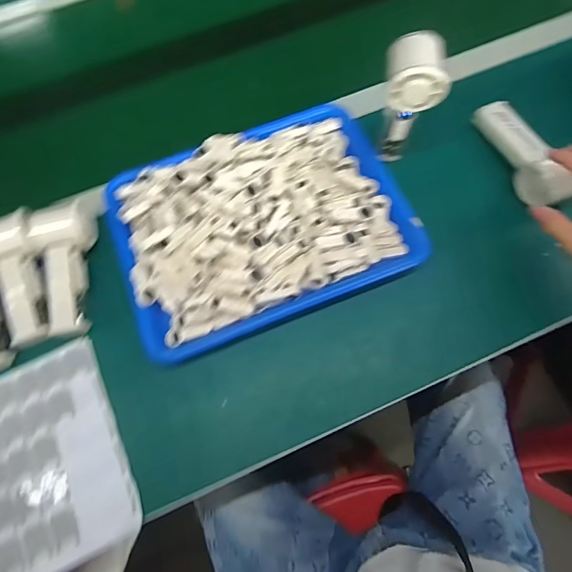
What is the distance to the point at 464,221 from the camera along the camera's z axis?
531 millimetres

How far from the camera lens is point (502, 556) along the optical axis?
0.526m

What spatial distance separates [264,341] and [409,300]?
0.185 metres

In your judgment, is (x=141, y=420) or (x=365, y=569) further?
(x=365, y=569)

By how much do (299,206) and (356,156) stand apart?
11.7 cm

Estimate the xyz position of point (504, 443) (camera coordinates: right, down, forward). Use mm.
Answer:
(312, 224, 620)

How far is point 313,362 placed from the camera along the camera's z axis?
1.495 feet

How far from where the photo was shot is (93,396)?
1.438 ft

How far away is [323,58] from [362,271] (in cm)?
42.1

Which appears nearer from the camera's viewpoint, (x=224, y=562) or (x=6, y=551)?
(x=6, y=551)

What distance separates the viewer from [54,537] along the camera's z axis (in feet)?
1.299

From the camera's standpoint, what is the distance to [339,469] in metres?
0.849

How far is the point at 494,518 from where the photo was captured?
1.809 feet

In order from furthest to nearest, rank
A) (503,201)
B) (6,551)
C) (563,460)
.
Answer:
(563,460) > (503,201) > (6,551)

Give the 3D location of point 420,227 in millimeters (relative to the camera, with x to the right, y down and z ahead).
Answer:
(153, -68, 477)

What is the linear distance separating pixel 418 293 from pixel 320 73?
1.406ft

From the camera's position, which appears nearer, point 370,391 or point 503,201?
point 370,391

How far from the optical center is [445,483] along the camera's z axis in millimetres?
593

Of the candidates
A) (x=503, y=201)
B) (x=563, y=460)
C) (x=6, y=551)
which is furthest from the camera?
(x=563, y=460)

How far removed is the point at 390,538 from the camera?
555 mm

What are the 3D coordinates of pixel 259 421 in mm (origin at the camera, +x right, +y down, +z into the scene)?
(-29, 141, 439)

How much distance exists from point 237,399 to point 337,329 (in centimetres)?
13.5

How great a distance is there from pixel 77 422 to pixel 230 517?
0.258 metres
